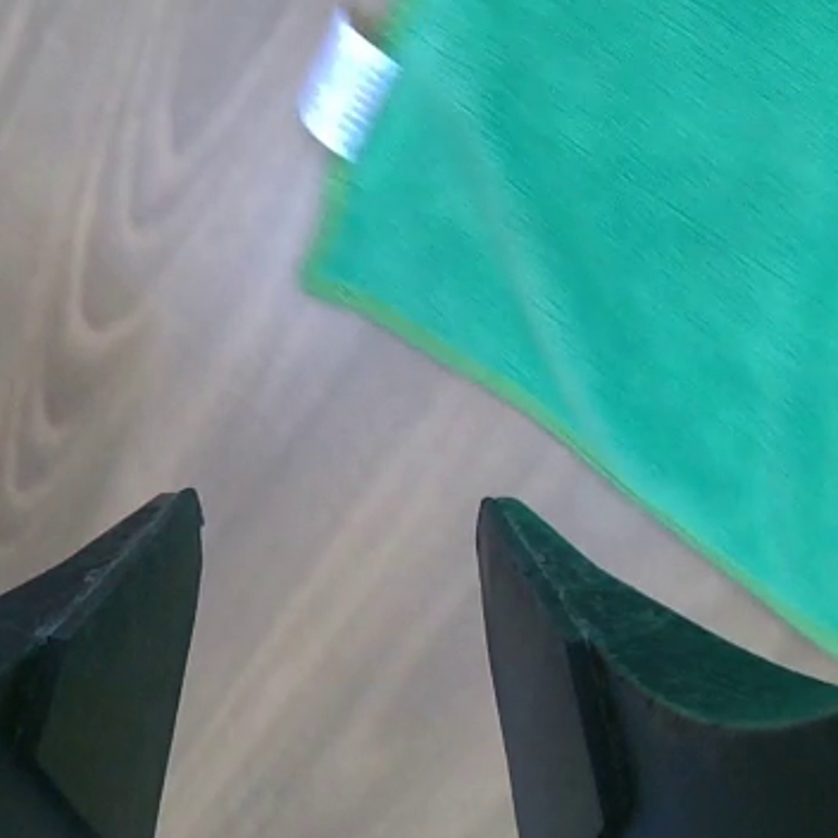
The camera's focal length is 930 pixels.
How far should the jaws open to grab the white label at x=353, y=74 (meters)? Edge to edge, the white label at x=353, y=74 spans 0.02 meters.
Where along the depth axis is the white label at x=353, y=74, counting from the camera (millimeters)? The distance between the lens and the white label at x=353, y=74 is 221 millimeters.
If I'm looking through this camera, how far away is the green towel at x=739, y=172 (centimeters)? From the viewpoint of this photo, the green towel at x=739, y=172 is 22 centimeters away.
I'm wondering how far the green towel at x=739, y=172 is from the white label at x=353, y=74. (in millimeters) The white label at x=353, y=74 and the green towel at x=739, y=172 are 94 millimeters apart.
